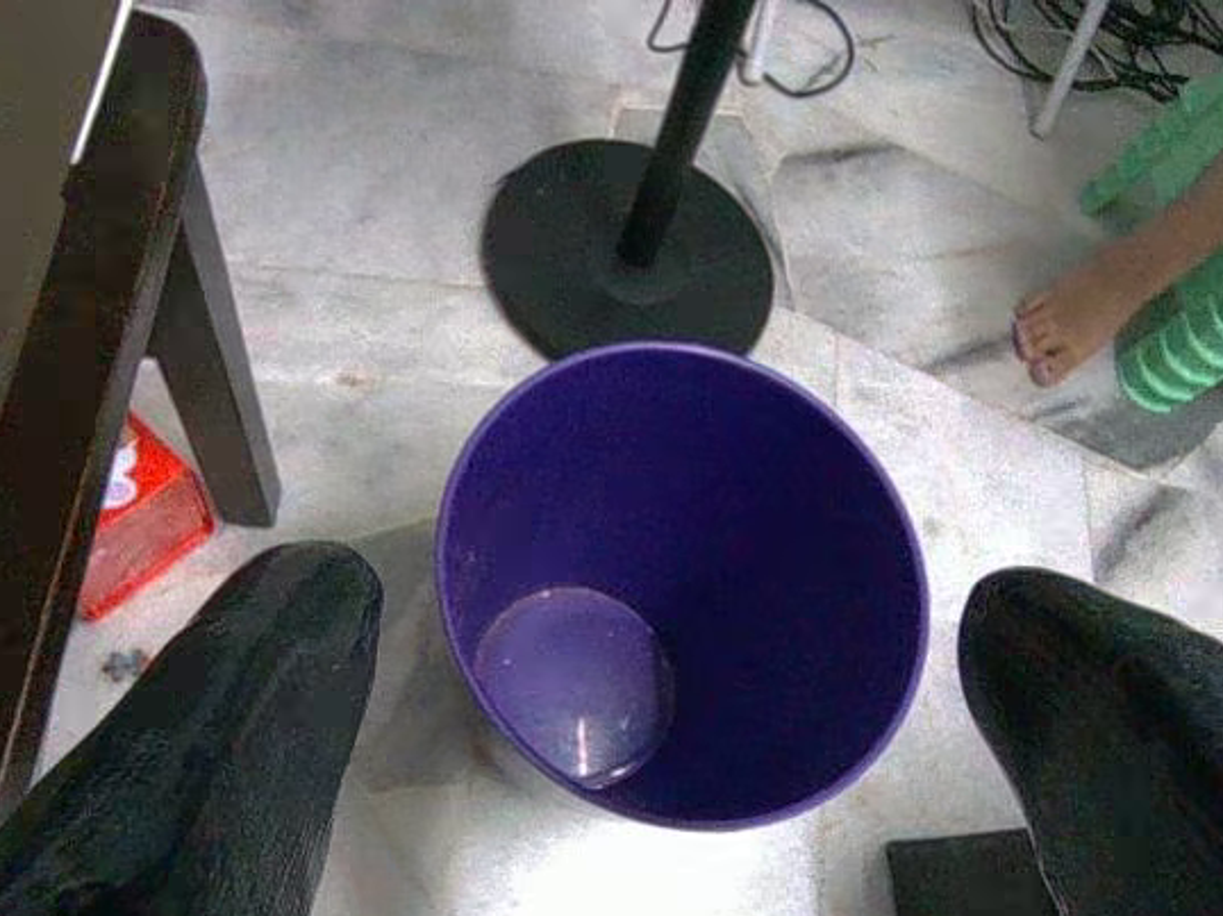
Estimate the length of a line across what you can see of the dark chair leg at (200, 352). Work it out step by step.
Real size ~ 4.6 cm
Edge pixels: (160, 362), (242, 342)
Apparent size = sqrt((242 - 160)**2 + (362 - 342)**2) = 84 px
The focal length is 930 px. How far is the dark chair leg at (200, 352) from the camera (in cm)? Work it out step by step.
Depth = focal length * real size / apparent size = 930 * 4.6 / 84 = 50.9 cm
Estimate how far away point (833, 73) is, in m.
1.076
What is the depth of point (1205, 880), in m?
0.065
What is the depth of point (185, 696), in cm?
6.8
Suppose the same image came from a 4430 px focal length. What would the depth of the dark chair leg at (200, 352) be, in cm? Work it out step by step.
Depth = focal length * real size / apparent size = 4430 * 4.6 / 84 = 242.6 cm
